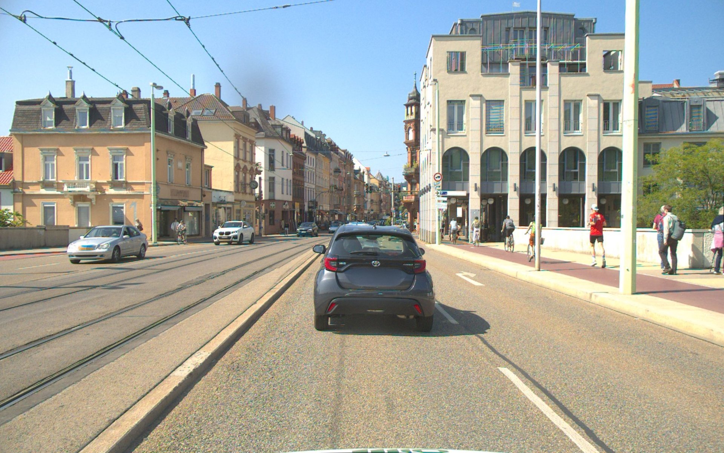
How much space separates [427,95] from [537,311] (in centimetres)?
4122

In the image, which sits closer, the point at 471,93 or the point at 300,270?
the point at 300,270

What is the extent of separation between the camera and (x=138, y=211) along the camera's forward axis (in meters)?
47.0

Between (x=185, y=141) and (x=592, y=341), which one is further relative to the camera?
(x=185, y=141)

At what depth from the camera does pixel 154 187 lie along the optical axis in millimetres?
43002

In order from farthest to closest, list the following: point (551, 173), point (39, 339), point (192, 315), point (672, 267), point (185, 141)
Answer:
point (185, 141) > point (551, 173) > point (672, 267) > point (192, 315) > point (39, 339)

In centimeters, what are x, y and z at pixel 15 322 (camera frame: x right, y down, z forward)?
(-512, 138, 884)

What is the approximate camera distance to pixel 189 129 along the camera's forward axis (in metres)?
54.6

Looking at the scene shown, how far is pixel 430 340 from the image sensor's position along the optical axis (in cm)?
816

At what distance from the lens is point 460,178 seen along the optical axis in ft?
149

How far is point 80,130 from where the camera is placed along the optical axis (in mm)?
47261

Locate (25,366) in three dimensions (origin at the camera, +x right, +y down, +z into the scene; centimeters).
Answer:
(-345, 138, 613)

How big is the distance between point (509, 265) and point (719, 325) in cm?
1183

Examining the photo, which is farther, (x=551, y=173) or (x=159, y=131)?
(x=159, y=131)

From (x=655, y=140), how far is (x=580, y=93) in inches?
266

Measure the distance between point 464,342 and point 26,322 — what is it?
6383 millimetres

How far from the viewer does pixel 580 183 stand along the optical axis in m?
45.0

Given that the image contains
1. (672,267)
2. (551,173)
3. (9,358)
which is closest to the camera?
(9,358)

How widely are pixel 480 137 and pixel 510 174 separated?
337cm

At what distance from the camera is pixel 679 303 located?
10.6 m

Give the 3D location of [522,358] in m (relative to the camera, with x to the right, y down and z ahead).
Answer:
(1.82, 1.52, 7.18)

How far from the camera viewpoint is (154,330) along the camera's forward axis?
8521mm

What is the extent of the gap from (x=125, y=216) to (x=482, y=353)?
1759 inches
